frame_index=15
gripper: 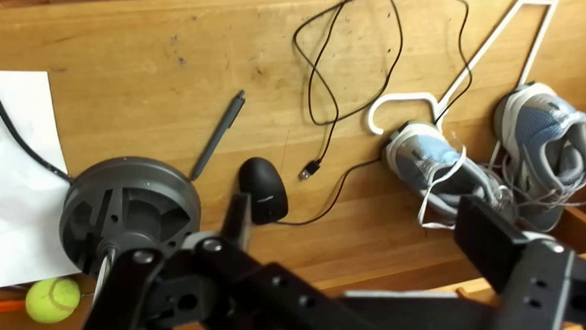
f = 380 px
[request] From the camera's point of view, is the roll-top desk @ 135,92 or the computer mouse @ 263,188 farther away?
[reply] computer mouse
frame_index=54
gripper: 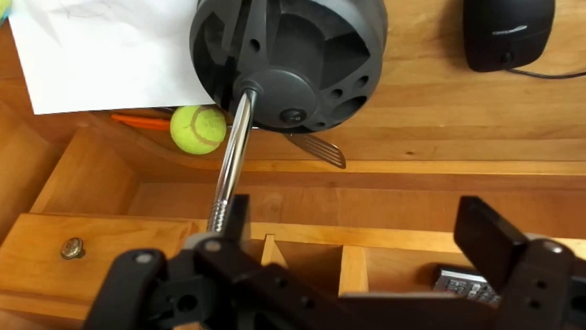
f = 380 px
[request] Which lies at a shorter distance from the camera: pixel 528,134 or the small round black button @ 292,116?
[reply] small round black button @ 292,116
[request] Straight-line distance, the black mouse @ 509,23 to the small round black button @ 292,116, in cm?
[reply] 17.3
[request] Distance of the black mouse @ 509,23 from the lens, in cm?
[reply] 28.7
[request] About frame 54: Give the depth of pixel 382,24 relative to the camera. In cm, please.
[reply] 31.6
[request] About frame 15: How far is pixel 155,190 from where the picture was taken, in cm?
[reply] 44.3
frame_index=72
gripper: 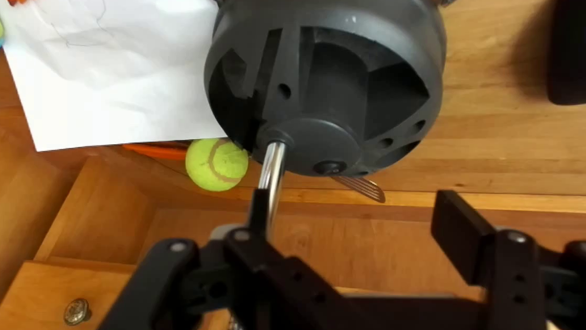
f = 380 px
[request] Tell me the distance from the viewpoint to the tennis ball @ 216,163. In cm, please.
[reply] 36.9
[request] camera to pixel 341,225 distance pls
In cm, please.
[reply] 49.0
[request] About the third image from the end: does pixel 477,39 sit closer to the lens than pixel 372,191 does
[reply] yep
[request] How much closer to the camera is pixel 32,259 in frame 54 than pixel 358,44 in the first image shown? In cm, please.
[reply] 11.4
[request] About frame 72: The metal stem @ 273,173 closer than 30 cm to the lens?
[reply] yep
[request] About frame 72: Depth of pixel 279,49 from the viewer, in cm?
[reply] 21.0
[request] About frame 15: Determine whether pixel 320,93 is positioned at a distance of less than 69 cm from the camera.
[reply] yep
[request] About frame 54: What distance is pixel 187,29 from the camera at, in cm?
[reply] 36.8
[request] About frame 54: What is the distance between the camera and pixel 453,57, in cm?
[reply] 35.6
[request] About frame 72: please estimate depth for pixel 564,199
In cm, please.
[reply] 39.8
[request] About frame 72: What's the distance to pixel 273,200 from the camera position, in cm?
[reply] 22.3
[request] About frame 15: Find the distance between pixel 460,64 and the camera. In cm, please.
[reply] 53.5
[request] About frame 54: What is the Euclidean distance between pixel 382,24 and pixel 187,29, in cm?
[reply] 18.4
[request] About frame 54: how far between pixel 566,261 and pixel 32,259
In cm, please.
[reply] 42.9
